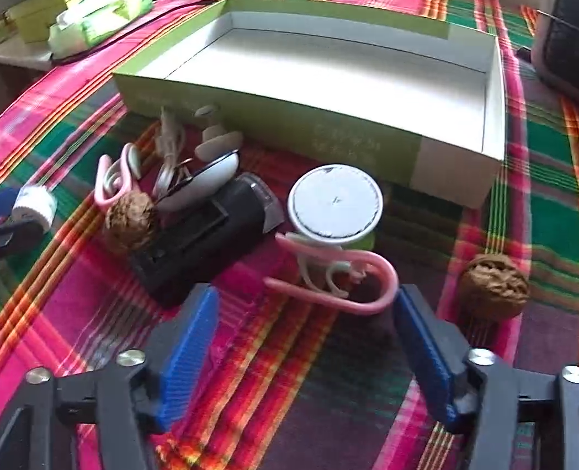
| pixel x=295, y=208 camera depth (inches) | 5 |
| pixel x=352, y=170–pixel x=576, y=268 distance (inches) | 5 |
| range to pixel x=28, y=190 (inches) | 6 |
| direct distance pixel x=511, y=233–pixel x=295, y=208 (inches) | 4 |
| greater camera distance (pixel x=154, y=238, pixel x=120, y=182) | pixel x=120, y=182 |
| viewer distance to pixel x=352, y=170 (inches) | 5 |
| viewer distance to pixel x=511, y=233 (inches) | 5 |
